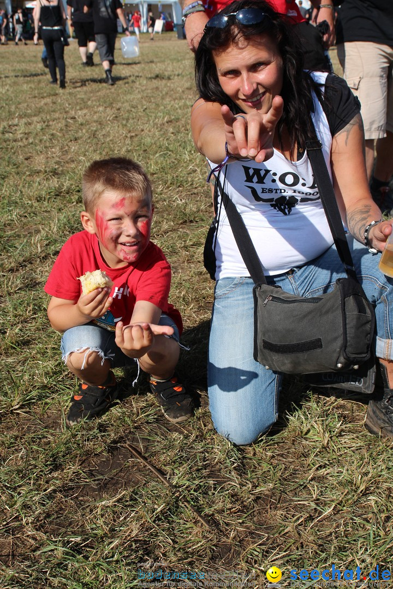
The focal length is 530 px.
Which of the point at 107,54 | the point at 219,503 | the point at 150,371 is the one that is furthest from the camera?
the point at 107,54

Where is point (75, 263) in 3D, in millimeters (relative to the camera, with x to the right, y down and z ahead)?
(-543, -140, 2355)

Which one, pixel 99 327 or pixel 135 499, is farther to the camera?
pixel 99 327

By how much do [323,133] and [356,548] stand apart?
1.68 metres

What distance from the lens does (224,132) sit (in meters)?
2.07

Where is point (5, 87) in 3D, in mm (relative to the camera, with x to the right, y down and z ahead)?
(-3890, -4224, 10742)

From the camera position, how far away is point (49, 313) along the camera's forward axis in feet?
7.81

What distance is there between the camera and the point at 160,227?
169 inches

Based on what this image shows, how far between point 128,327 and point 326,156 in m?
1.18

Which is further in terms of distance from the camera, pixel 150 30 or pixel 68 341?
pixel 150 30

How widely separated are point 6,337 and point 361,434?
78.8 inches

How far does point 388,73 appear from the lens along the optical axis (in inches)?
164

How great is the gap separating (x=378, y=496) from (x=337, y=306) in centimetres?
75

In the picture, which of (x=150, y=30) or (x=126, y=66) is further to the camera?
(x=150, y=30)

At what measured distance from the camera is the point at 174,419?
2455 mm

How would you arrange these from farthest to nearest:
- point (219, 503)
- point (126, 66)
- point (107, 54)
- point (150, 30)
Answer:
point (150, 30)
point (126, 66)
point (107, 54)
point (219, 503)

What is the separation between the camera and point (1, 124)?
7496mm

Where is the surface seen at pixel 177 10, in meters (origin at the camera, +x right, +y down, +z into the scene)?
(-1.52, -22.34, 41.34)

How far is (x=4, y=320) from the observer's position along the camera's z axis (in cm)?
321

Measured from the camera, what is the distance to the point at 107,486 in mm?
2146

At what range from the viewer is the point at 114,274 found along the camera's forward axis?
7.85 ft

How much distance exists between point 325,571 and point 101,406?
121cm

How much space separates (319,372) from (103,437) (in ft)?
3.29
